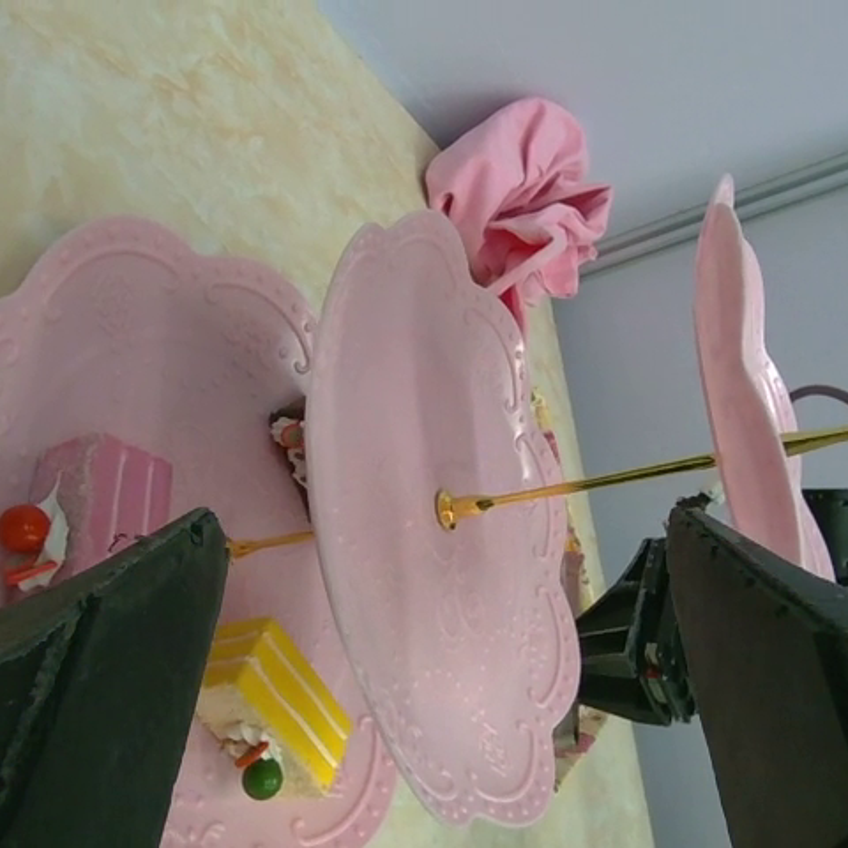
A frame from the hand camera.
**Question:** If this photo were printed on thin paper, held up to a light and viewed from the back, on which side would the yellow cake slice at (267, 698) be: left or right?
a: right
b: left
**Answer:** a: right

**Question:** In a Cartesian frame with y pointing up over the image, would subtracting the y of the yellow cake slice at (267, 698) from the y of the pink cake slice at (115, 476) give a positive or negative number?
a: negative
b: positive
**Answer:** b: positive

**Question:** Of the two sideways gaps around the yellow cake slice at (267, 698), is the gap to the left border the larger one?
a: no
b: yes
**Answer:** a: no

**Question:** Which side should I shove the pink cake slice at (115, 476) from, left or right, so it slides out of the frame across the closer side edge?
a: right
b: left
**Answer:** a: right

